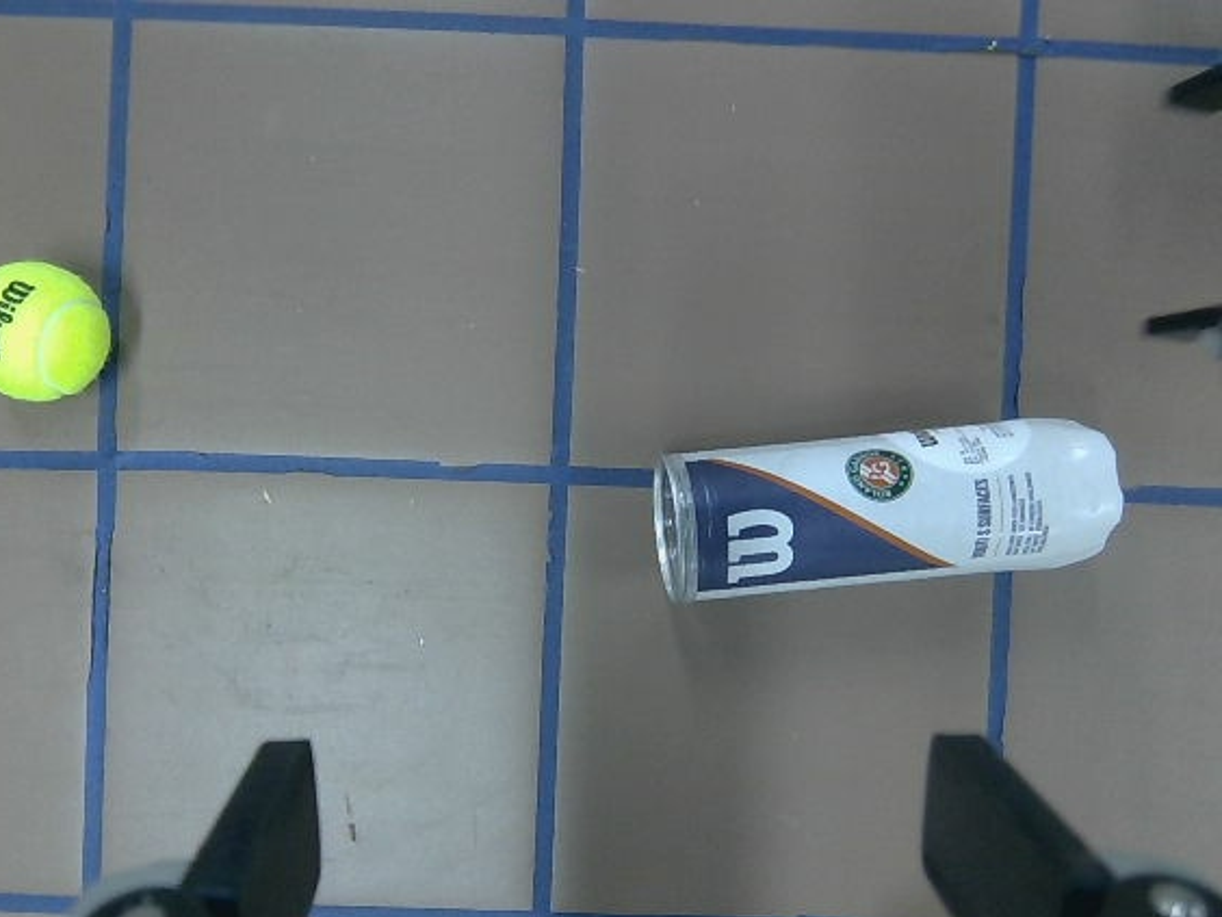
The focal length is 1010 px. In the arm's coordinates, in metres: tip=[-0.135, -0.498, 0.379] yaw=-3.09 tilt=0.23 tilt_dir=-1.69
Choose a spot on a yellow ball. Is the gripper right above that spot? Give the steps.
Yellow ball: at (33, 330)
Spot straight below the gripper: (558, 601)
Error right in the picture ≈ -0.246 m
Error up in the picture ≈ 0.135 m
Picture right, in the arm's axes = (cos(yaw), sin(yaw)) = (cos(-3.09), sin(-3.09)) = (-0.999, -0.052)
Picture up, in the arm's axes = (-sin(yaw), cos(yaw)) = (0.052, -0.999)
Move = error right × picture right + error up × picture up = -0.246 × (-0.999, -0.052) + 0.135 × (0.052, -0.999) = (0.253, -0.122) m
Target = tip + move = (-0.135, -0.498) + (0.253, -0.122) = (0.118, -0.620) m
Length of the move = √(0.253² + (-0.122)²) = 0.281 m
Lined up (within 0.02 m)? 0.281 ≥ 0.02, so no
